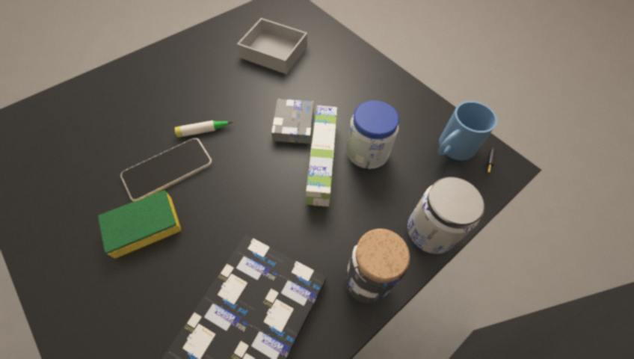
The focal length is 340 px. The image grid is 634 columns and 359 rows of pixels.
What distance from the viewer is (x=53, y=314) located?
47.5 cm

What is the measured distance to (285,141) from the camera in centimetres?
63.9

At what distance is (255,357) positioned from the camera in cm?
43.2

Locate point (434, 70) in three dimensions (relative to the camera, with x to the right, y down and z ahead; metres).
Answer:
(0.664, -0.617, 1.903)

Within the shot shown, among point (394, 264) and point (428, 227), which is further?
point (428, 227)

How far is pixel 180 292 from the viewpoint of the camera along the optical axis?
494 millimetres

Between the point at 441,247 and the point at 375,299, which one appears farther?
the point at 441,247

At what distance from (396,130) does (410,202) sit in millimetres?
126

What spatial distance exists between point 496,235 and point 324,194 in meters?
1.152

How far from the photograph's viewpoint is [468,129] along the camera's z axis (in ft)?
1.835

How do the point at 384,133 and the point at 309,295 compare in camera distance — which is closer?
the point at 309,295

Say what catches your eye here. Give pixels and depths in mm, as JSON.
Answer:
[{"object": "sponge", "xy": [138, 224], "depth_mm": 517}, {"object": "plug", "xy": [491, 158], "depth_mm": 617}, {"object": "tray", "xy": [274, 45], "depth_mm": 778}, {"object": "jar", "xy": [372, 134], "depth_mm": 529}]

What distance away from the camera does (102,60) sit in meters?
1.885

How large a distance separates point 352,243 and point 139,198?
0.363 meters

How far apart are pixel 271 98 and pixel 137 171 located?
0.290 metres

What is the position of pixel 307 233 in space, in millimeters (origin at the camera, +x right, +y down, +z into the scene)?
(-15, 88, 545)

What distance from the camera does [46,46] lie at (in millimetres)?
1936

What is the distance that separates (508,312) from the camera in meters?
1.242
